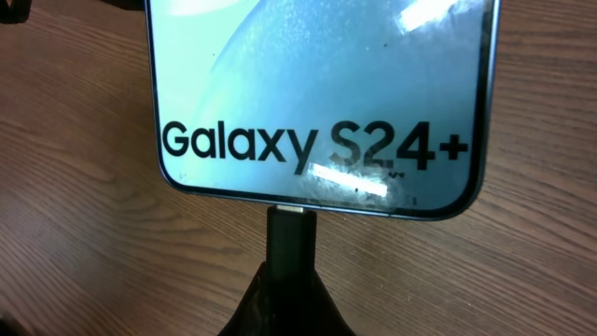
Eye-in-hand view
What distance is the phone from the robot's fingertips in centimetres? Number only. 5.9
